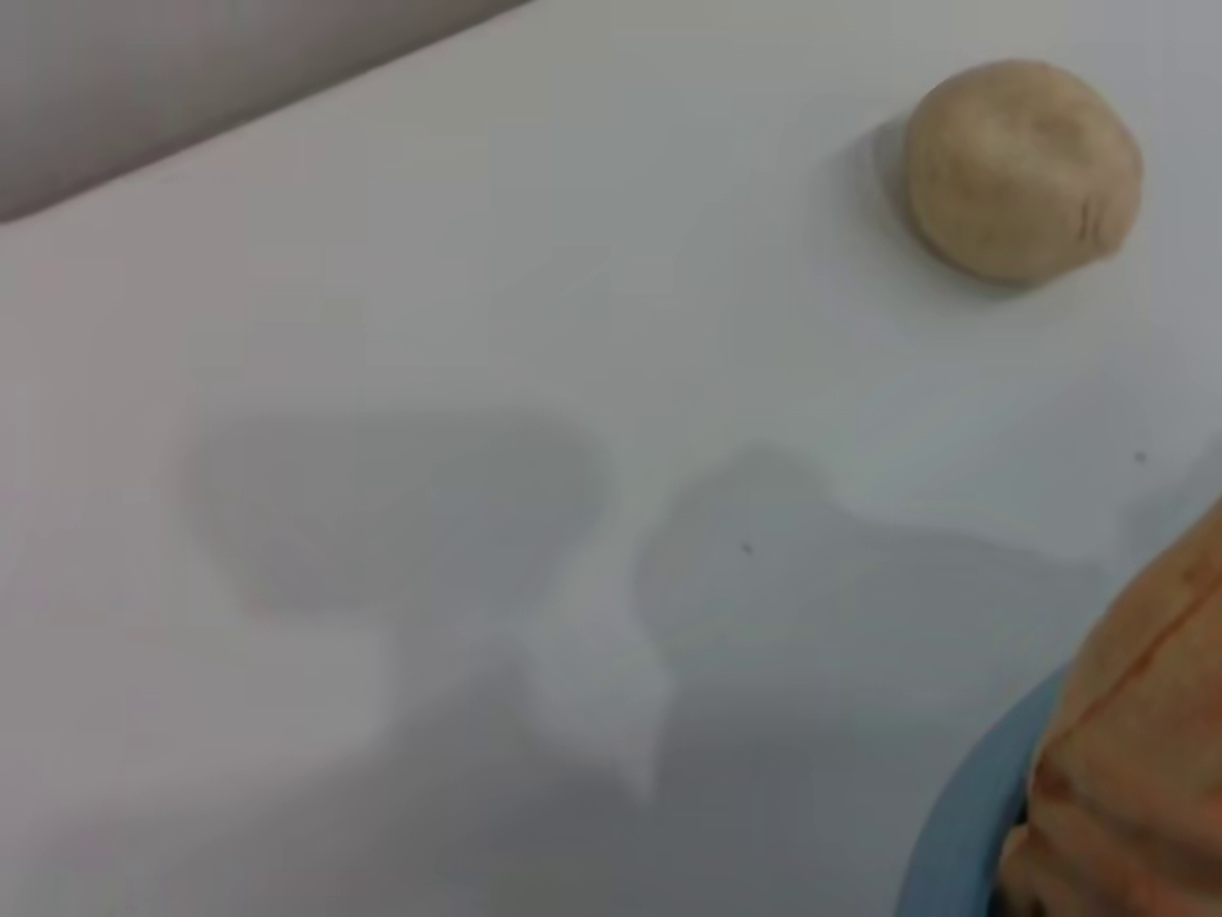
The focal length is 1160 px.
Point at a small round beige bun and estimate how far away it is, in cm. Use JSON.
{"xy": [1020, 157], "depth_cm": 30.6}
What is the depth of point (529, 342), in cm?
31.4
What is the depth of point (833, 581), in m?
0.30
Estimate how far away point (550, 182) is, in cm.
33.6
